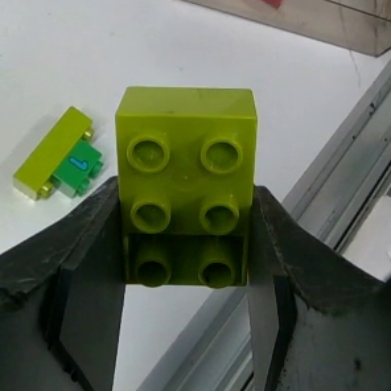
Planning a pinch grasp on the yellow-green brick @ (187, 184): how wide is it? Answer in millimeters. Around 32 millimeters, I'd say.
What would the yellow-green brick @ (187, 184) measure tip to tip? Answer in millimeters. I'd put the yellow-green brick @ (187, 184) at 51 millimeters.
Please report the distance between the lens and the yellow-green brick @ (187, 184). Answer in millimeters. 125 millimeters.
